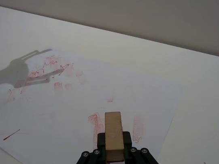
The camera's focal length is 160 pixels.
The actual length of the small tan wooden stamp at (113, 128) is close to 5.2 cm.
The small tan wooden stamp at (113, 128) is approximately 1.8 cm in width.
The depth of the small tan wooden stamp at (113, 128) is 16.5 cm.
